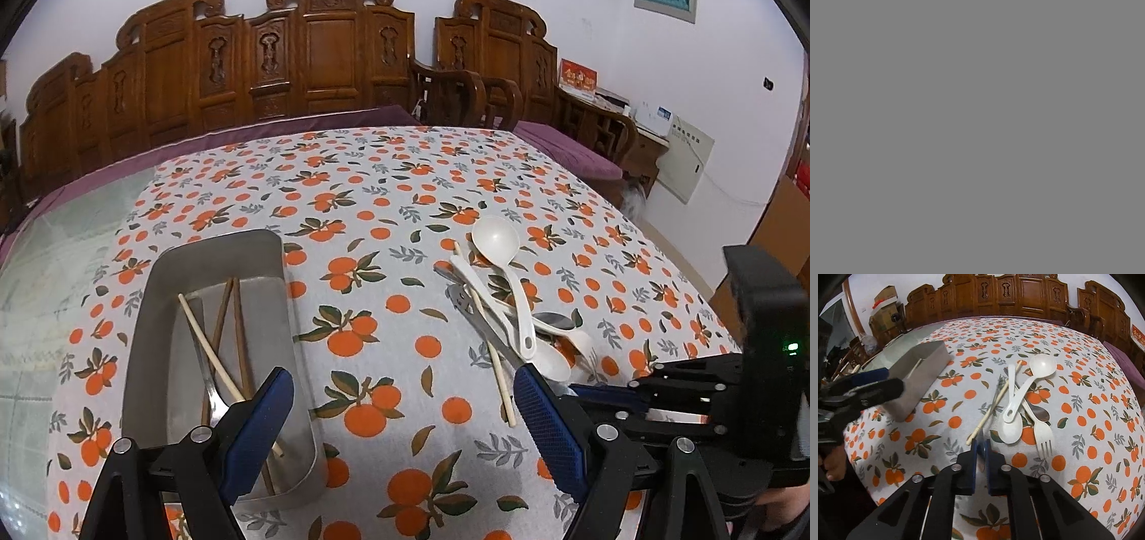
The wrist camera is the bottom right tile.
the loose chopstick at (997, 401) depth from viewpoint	19.7 cm
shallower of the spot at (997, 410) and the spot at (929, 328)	The spot at (997, 410)
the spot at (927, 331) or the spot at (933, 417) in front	The spot at (933, 417)
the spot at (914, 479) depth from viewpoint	6.3 cm
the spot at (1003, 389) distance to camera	20.4 cm
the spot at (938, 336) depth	44.9 cm
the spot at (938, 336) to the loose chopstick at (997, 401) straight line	44.7 cm
